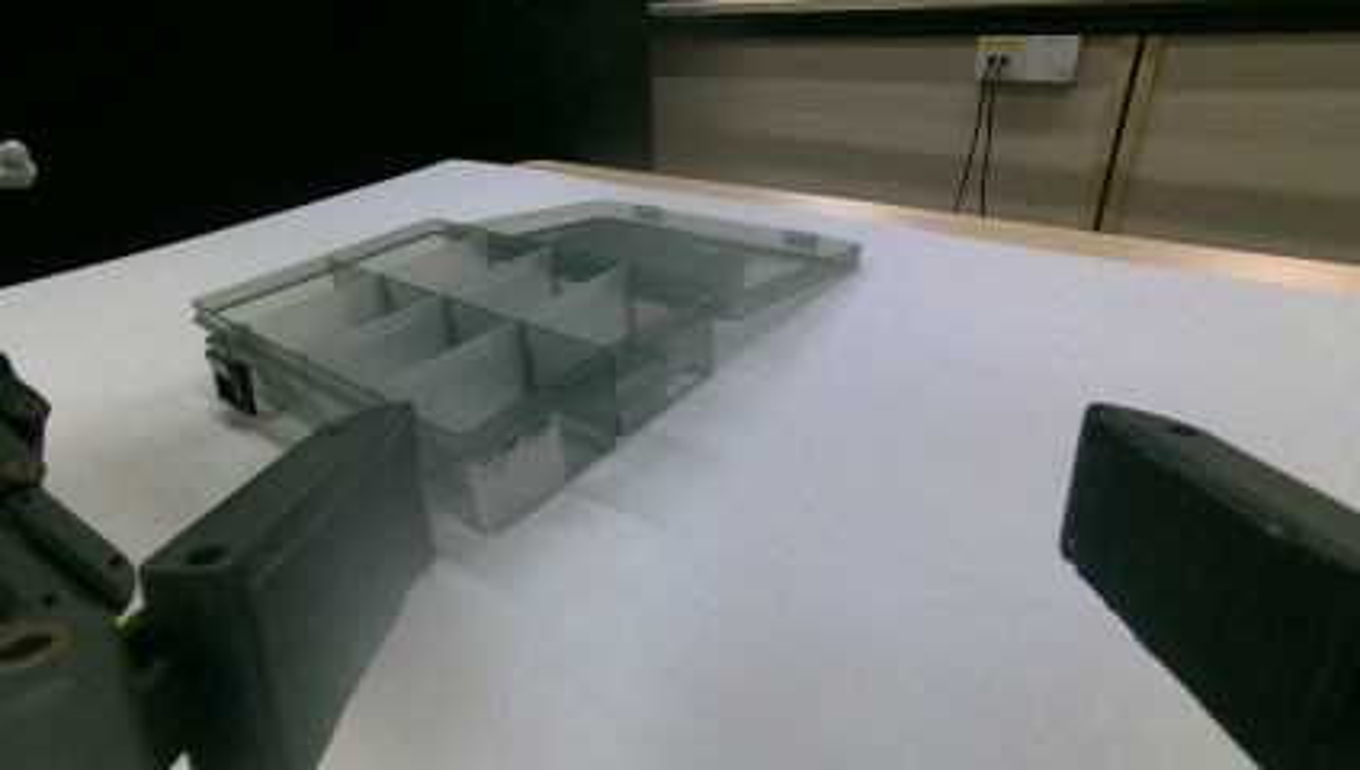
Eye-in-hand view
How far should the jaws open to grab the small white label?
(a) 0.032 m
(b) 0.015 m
a
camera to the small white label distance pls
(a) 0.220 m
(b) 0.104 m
a
